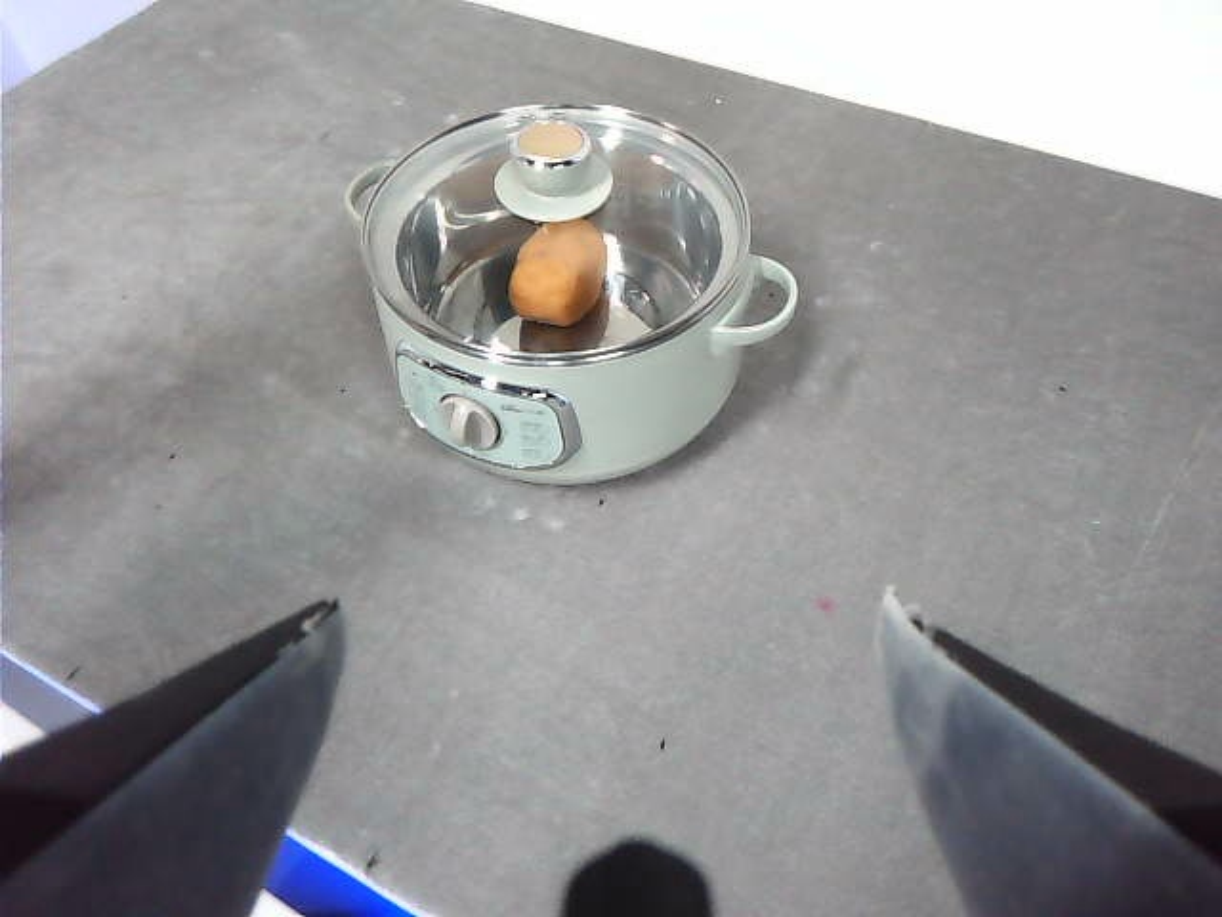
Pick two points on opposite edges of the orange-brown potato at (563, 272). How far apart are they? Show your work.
True size ~ 6.2 cm
Edge pixels: (514, 264), (604, 279)
Size in pixels = sqrt((604 - 514)**2 + (279 - 264)**2) = 91 px
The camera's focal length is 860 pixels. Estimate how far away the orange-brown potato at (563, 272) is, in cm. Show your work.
Distance = focal length * true size / size in pixels = 860 * 6.2 / 91 = 58.6 cm
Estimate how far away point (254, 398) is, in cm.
62.2
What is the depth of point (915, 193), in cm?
75.4
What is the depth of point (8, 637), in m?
0.515
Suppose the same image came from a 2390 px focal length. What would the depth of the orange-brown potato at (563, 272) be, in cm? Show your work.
Distance = focal length * true size / size in pixels = 2390 * 6.2 / 91 = 162.8 cm
